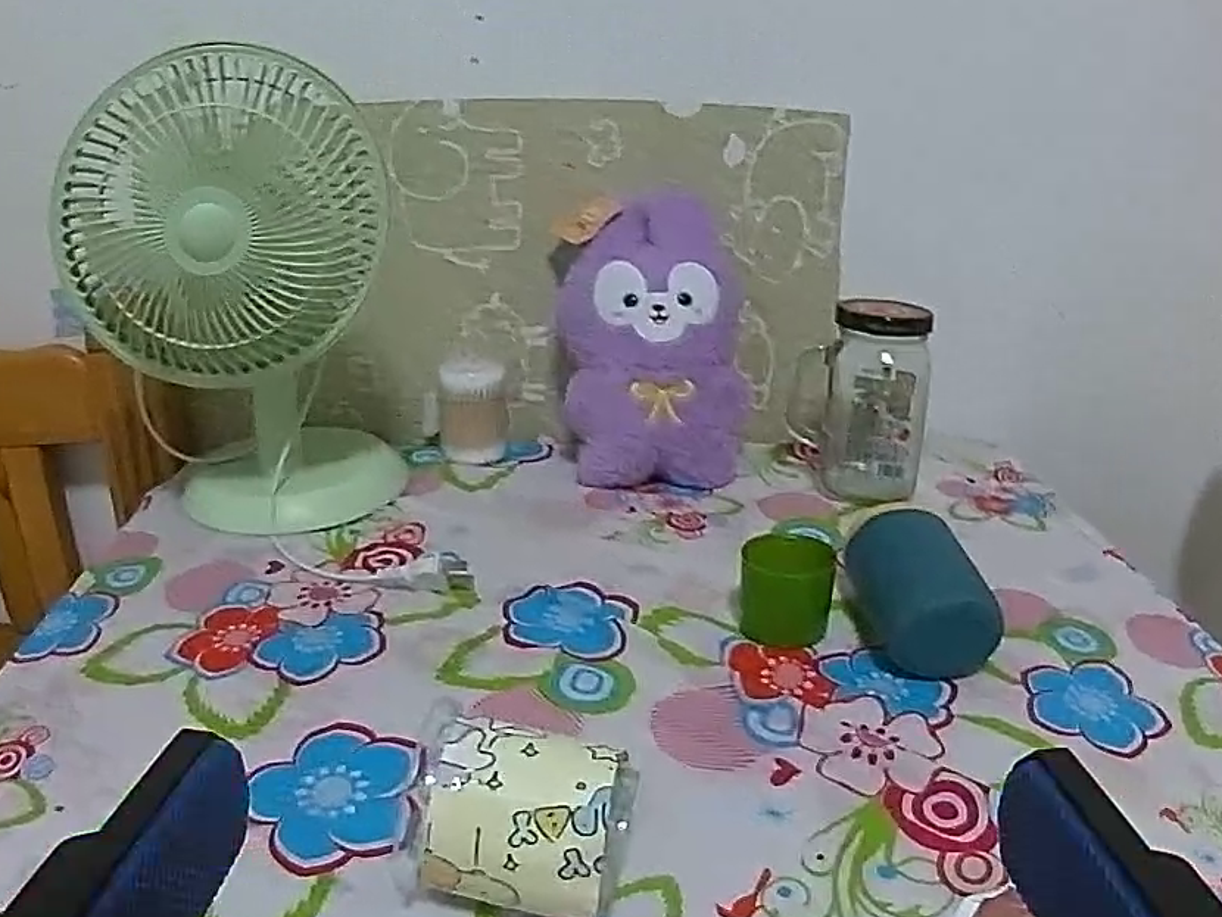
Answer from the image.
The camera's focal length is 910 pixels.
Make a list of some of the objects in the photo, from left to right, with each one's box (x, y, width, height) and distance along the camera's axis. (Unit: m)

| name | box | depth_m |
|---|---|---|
| green desk fan | [50, 44, 358, 492] | 0.463 |
| purple plush toy | [557, 191, 195, 298] | 0.644 |
| green plastic cup | [738, 533, 100, 115] | 0.455 |
| glass jar | [789, 299, 146, 203] | 0.625 |
| blue cylindrical container | [844, 508, 159, 172] | 0.423 |

